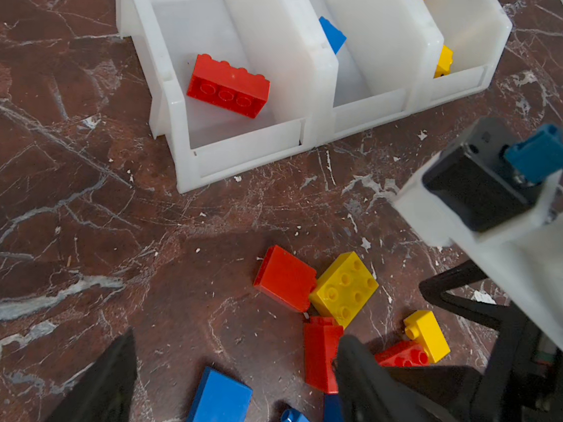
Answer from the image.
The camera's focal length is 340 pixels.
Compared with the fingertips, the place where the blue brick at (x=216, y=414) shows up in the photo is lower.
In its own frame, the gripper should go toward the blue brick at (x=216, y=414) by 0.4 inches to the left and 5.5 inches down.
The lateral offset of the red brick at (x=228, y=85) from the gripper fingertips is 0.1 inches to the left.
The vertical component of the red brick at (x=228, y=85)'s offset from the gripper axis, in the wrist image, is 0.6 inches up.
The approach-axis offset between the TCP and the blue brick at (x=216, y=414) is 2.5 inches.
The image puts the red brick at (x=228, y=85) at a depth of 10.8 inches.
